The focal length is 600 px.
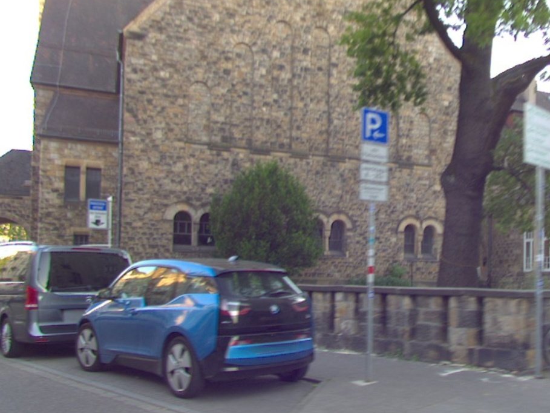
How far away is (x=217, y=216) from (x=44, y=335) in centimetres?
1456

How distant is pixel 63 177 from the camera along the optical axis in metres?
27.1

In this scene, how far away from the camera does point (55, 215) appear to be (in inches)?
1058

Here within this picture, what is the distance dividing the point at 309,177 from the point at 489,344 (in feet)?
63.7

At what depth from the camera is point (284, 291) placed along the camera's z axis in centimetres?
718

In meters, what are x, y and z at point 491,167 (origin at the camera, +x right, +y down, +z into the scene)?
(4.78, -0.87, 12.93)

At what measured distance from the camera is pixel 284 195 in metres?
23.9

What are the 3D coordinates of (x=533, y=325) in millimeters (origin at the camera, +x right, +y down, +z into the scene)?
(3515, 1557, 7716)

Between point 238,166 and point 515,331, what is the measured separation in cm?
1974

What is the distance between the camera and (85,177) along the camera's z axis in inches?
1083

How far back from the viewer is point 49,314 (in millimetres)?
9998

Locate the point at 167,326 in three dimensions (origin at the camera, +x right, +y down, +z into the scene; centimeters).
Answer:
(-121, 134, 708)

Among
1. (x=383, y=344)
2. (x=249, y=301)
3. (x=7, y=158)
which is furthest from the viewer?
(x=7, y=158)

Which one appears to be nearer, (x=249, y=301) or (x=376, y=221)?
(x=249, y=301)

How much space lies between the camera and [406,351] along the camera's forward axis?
8.99 metres

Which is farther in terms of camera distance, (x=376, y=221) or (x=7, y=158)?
(x=7, y=158)

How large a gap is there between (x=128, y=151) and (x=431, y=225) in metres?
13.9

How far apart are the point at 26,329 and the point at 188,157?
54.4ft

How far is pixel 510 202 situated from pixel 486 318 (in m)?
7.65

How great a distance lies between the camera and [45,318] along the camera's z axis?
10.0m

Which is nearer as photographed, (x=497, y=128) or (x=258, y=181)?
(x=497, y=128)

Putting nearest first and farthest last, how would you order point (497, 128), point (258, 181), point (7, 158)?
point (497, 128)
point (258, 181)
point (7, 158)

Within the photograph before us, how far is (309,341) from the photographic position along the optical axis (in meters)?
7.13
